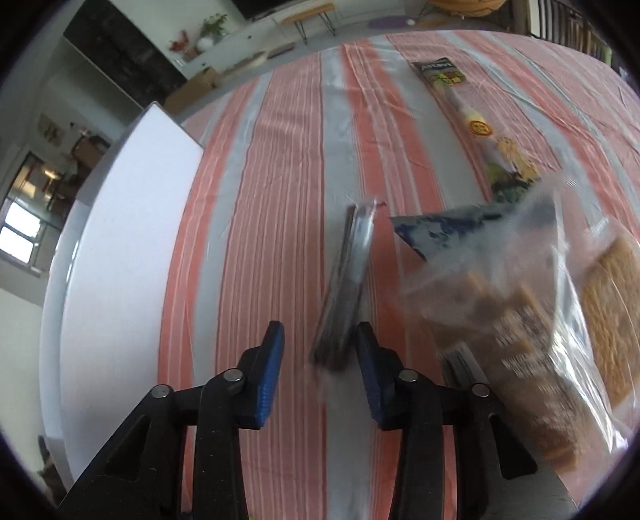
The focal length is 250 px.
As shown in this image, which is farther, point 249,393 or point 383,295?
point 383,295

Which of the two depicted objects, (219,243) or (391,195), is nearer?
(391,195)

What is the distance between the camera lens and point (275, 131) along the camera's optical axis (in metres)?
0.218

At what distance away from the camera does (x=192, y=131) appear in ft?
1.034

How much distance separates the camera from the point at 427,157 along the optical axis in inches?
5.69

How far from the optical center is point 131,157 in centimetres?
15.3

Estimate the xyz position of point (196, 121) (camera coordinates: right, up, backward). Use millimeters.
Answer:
(-209, 251, -331)

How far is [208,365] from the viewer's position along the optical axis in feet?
0.508

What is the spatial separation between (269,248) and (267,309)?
0.042 meters

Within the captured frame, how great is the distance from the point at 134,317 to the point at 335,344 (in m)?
0.155

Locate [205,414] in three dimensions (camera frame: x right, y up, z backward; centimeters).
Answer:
(-3.2, -4.2, -5.6)

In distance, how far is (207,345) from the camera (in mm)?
161

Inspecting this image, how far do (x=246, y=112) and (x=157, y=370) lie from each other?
306 millimetres

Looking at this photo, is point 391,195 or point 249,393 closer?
point 249,393

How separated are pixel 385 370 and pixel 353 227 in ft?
0.288

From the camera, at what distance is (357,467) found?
9.9 centimetres

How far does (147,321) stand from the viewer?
0.534 feet
